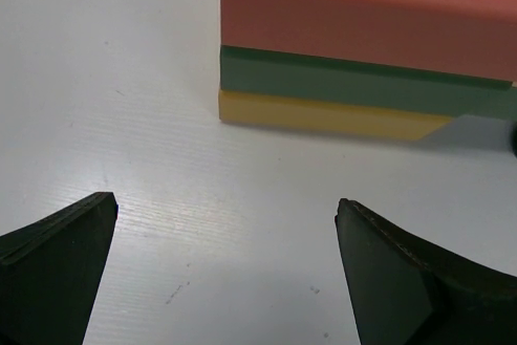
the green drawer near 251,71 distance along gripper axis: 145 millimetres
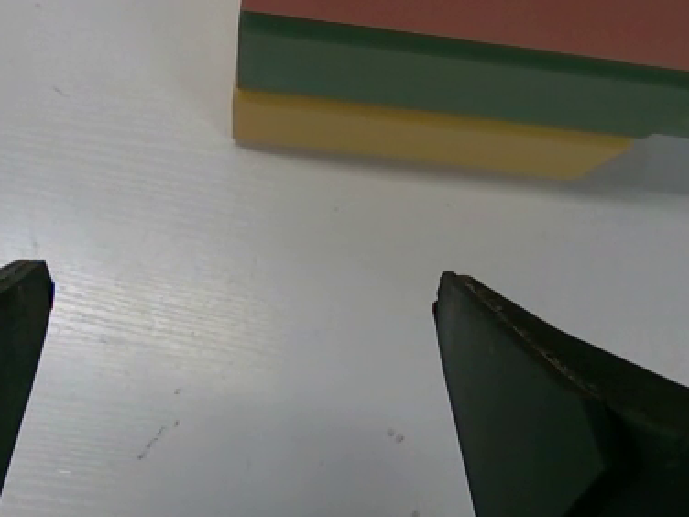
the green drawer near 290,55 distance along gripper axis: 145 millimetres
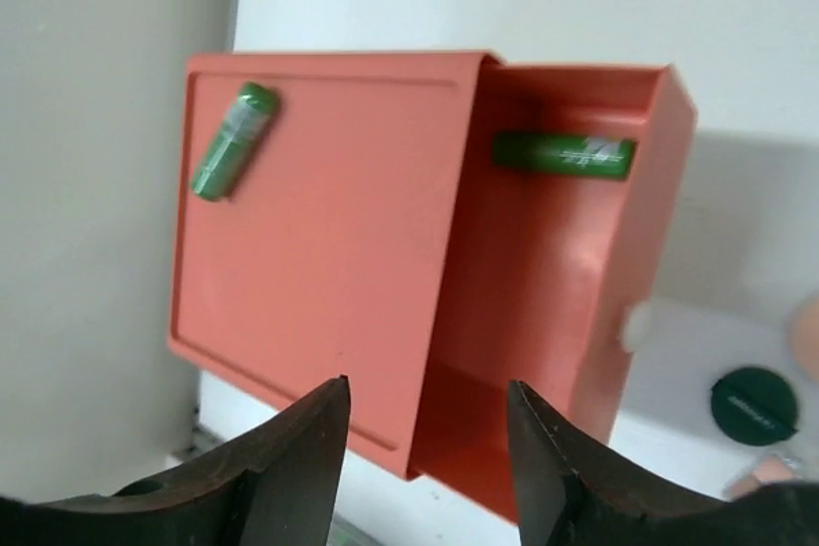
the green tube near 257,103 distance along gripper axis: 175 millimetres
